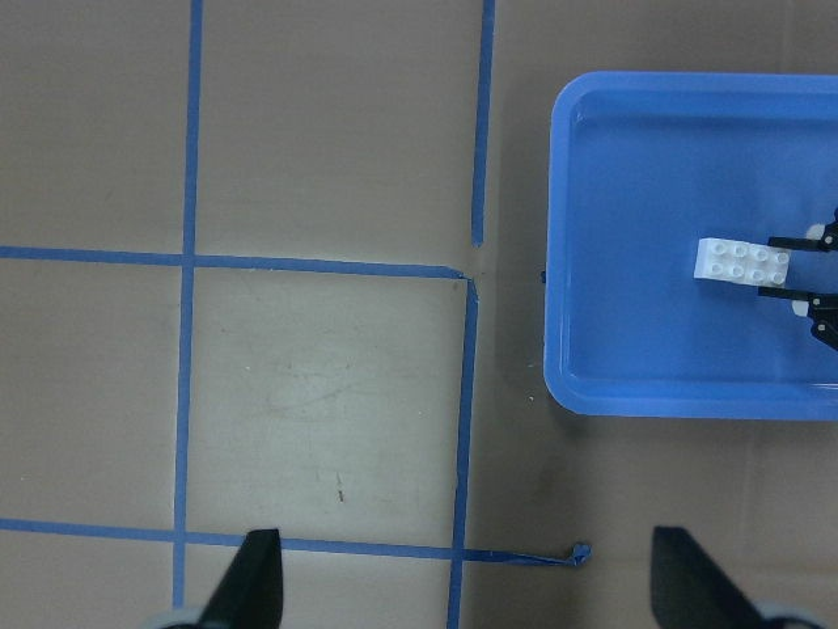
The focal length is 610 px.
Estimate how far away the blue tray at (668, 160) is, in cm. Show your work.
Real size ≈ 26.3 cm
Edges: (690, 415), (697, 73)
Size in the image = sqrt((697 - 690)^2 + (415 - 73)^2) = 342 px
Distance = focal length * real size / size in the image = 610 * 26.3 / 342 = 46.9 cm
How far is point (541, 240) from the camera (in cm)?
50.4
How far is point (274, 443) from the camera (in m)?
0.521
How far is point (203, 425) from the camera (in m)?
0.522
